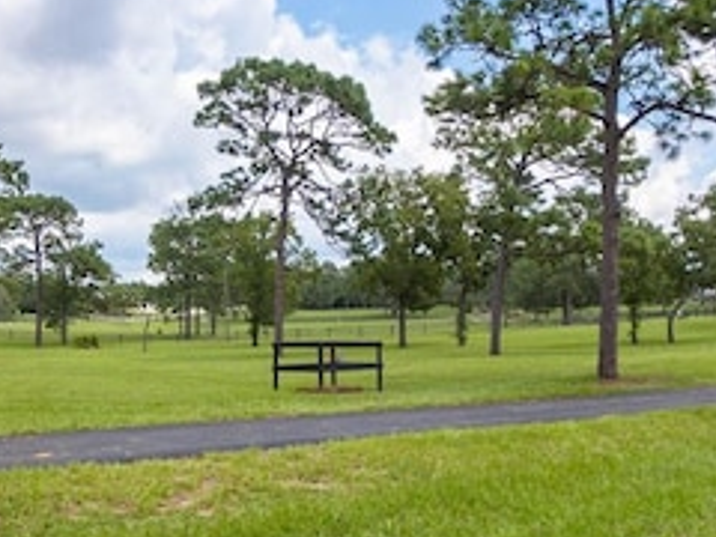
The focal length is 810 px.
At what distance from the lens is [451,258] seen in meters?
36.7

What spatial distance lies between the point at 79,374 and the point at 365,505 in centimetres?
1743

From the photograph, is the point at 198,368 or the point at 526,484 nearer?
the point at 526,484

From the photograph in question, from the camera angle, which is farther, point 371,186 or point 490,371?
point 371,186

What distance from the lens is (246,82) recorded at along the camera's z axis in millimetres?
30789

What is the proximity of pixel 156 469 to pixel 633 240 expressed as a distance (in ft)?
94.6

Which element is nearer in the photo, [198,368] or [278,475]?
[278,475]

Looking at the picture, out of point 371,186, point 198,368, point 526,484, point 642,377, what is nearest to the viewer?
point 526,484

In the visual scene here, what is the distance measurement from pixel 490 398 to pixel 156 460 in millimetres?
7311

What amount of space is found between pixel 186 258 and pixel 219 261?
16.0 feet

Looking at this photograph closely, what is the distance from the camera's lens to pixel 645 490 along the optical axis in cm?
636

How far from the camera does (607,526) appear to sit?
17.7ft

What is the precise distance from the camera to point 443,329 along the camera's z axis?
194ft

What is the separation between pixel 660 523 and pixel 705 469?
193cm

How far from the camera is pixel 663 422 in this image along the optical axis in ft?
32.7

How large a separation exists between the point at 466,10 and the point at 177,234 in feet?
170

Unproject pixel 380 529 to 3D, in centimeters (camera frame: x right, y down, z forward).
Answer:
(14, 178, 543)

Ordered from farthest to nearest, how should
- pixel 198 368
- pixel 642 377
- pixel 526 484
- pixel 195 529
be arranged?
pixel 198 368, pixel 642 377, pixel 526 484, pixel 195 529

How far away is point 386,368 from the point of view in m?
22.9

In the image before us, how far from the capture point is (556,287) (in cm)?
6950

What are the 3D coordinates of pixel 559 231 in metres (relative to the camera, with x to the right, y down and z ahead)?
(7.98, -1.44, 33.01)

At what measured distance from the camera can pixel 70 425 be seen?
1032 centimetres

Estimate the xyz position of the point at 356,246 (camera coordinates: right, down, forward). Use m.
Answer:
(-0.17, -0.92, 35.30)
